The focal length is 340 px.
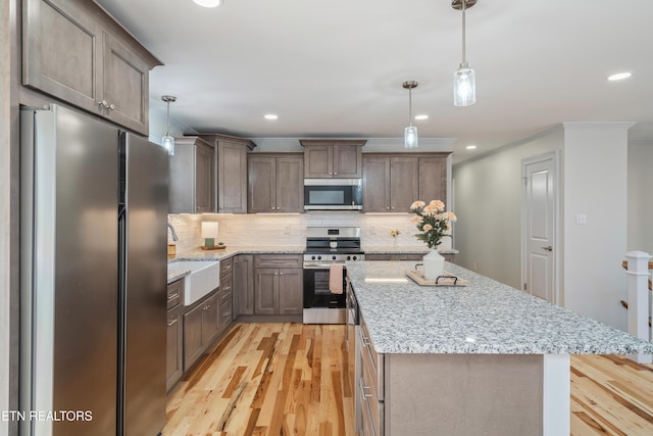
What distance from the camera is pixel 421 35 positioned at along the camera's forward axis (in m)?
2.03

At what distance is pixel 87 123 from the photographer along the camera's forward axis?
1.36 meters

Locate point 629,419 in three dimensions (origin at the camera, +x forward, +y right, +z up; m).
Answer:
(2.22, 1.99, -1.32)

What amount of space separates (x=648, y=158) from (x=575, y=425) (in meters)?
5.02

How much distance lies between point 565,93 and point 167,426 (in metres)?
4.09

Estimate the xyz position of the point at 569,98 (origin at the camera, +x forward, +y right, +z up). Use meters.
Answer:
(3.15, 2.27, 1.11)

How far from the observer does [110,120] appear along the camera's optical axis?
170 cm

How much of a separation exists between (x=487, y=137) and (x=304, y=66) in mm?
3376

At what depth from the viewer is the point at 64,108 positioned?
1254 mm

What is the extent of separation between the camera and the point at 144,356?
1.79m

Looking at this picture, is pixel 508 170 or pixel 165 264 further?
pixel 508 170

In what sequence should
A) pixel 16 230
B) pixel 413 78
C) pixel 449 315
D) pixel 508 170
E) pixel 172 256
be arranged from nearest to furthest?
pixel 16 230 → pixel 449 315 → pixel 413 78 → pixel 172 256 → pixel 508 170

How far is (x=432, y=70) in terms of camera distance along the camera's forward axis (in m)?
2.55

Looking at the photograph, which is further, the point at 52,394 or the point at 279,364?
the point at 279,364

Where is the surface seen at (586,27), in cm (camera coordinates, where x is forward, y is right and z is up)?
(195, 150, 110)

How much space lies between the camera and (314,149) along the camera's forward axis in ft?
14.9

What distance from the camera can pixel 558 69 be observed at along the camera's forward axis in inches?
99.3

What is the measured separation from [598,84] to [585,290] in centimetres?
248

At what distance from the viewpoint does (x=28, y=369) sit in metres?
1.19

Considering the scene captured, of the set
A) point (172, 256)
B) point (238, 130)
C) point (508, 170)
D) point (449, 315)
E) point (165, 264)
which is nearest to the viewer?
point (449, 315)

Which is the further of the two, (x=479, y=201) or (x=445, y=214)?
(x=479, y=201)

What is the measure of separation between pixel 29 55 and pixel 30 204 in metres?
0.54

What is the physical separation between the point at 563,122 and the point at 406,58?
276 centimetres
